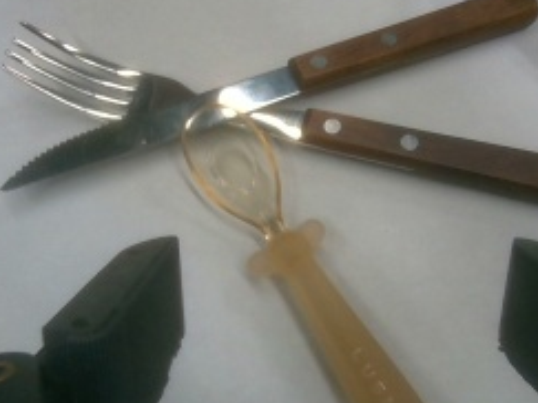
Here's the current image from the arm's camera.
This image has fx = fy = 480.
Operator: How long is the wooden handle located at column 503, row 12? [centimeters]
Robot: I'd put the wooden handle located at column 503, row 12 at 9.6 centimetres.
Operator: the wooden handle located at column 503, row 12 how wide
[centimeters]
Robot: I'd estimate 1.4 centimetres.
Operator: Estimate the camera's range to the translucent amber spoon. [centimeters]
Robot: It's about 17.2 centimetres away.
